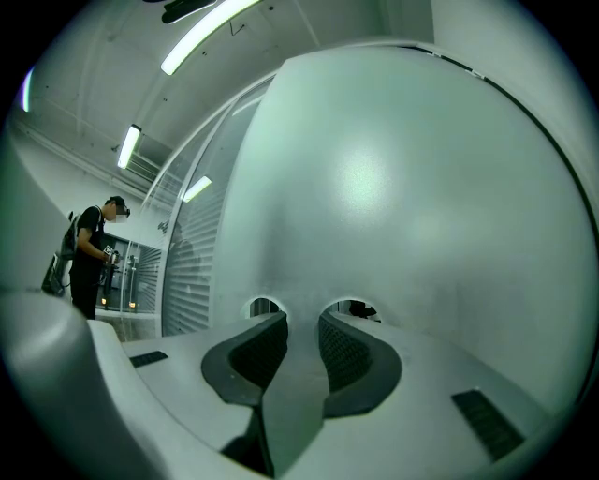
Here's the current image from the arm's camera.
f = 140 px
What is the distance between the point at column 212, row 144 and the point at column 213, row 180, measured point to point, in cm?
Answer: Approx. 33 centimetres
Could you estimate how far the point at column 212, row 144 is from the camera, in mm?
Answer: Approx. 500 millimetres
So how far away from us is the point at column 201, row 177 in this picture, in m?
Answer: Approx. 0.41 metres
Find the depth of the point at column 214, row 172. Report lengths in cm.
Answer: Approx. 37 centimetres
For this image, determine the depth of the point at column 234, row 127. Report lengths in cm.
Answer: Approx. 45 centimetres
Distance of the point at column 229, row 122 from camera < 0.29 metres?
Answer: Nope
